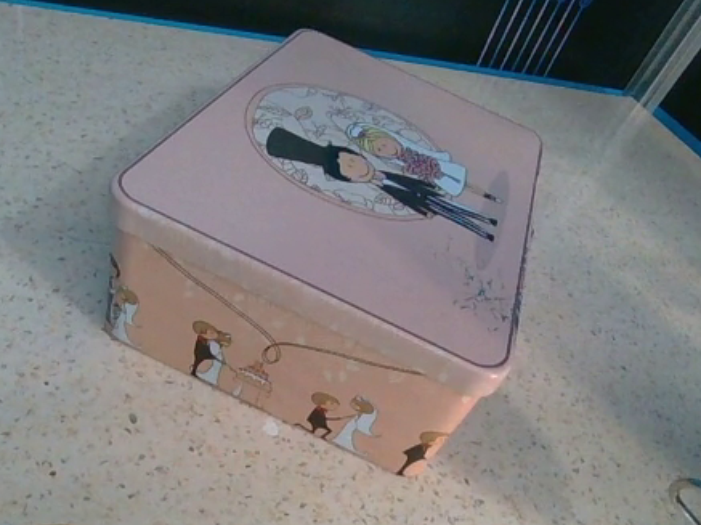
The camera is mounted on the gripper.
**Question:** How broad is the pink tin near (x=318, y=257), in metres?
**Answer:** That'd be about 0.175 m.

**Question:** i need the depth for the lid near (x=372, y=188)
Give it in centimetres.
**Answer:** Roughly 30.4 cm from the viewpoint.

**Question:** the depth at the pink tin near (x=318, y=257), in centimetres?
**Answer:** The depth is 25.6 cm.

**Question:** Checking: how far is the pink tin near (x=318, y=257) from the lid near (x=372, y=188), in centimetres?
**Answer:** ~6.7 cm

